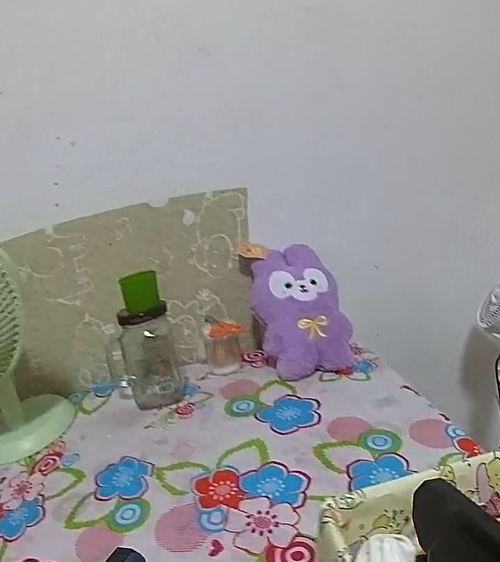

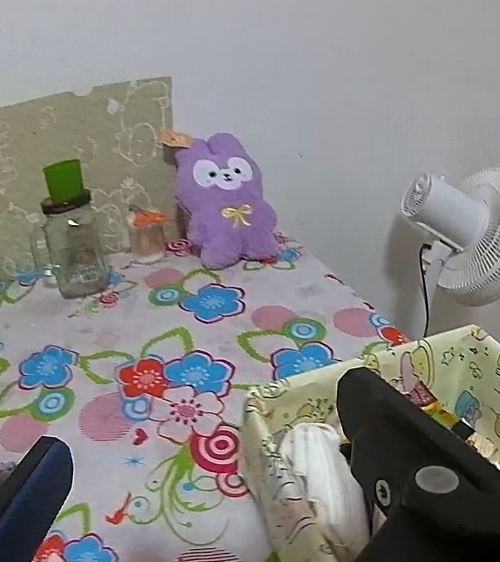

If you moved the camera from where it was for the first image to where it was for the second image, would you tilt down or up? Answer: down
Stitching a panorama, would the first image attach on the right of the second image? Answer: no
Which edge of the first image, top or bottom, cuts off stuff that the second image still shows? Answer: bottom
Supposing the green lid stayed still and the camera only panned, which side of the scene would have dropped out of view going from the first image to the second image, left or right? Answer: left
